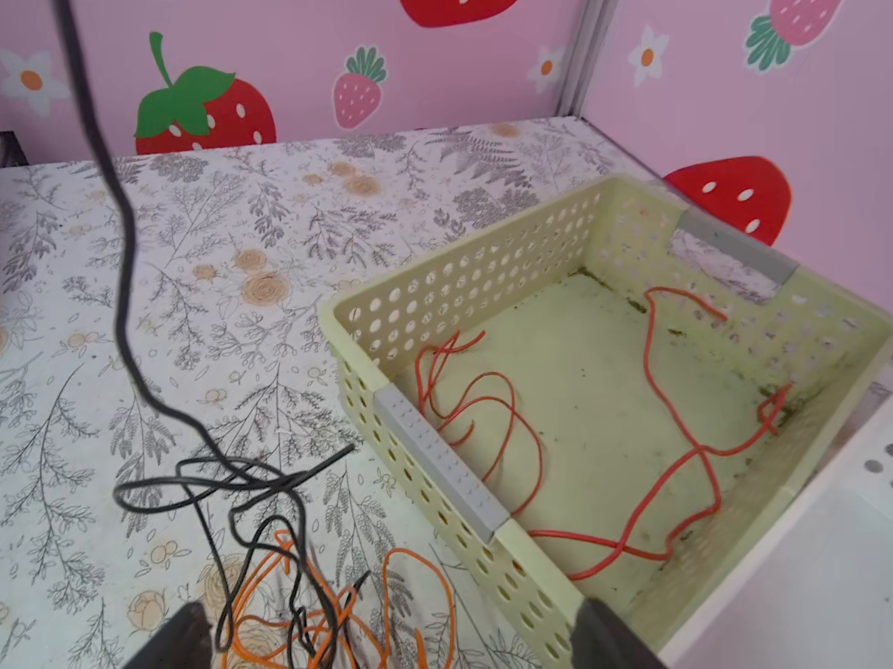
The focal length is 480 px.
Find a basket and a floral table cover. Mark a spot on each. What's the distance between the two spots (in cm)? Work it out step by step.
Basket: pixel (544, 280), depth ≈ 41.2 cm
Floral table cover: pixel (6, 587), depth ≈ 24.0 cm
Offset in the image plane ≈ 36.5 cm
Depth offset = 41.2 - 24.0 = 17.2 cm
Distance = √(offset in the image plane² + depth offset²) = √(36.5² + 17.2²) = 40.3 cm
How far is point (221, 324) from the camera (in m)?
0.37
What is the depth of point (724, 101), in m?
0.52
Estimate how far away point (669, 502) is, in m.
0.29
